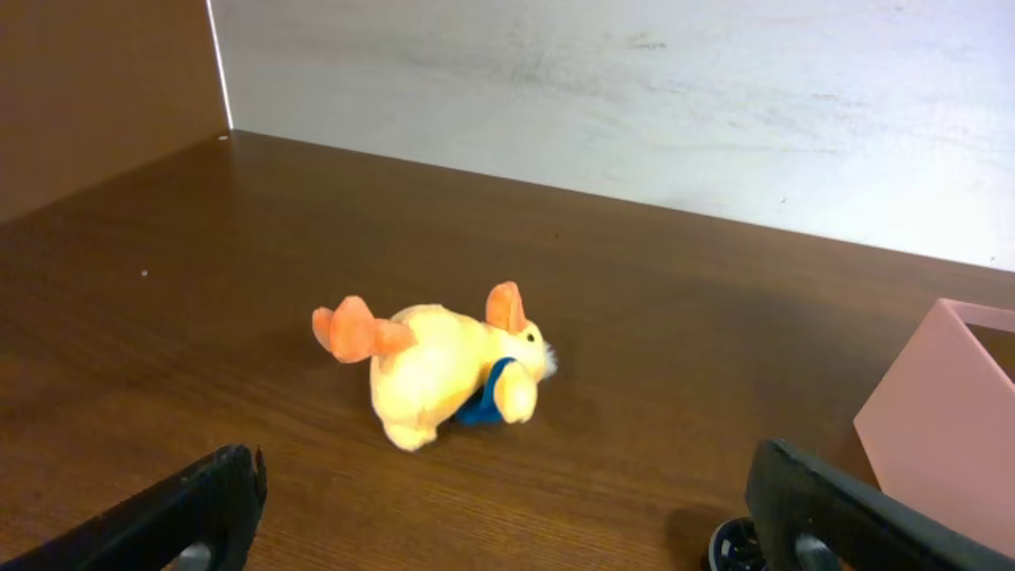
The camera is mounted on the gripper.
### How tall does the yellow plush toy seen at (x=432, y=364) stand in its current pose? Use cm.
I'd say 8.6 cm.

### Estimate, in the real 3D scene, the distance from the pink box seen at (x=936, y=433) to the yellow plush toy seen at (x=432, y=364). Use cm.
Around 26.5 cm.

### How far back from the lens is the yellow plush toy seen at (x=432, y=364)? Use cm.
The yellow plush toy seen at (x=432, y=364) sits about 27.1 cm away.

